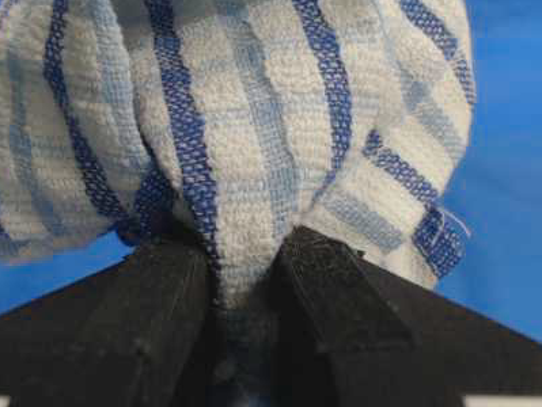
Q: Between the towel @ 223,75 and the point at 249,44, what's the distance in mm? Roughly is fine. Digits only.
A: 7
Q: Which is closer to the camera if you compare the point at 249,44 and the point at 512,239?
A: point at 249,44
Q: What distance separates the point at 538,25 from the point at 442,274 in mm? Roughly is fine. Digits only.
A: 505
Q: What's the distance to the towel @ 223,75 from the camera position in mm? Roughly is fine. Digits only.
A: 128
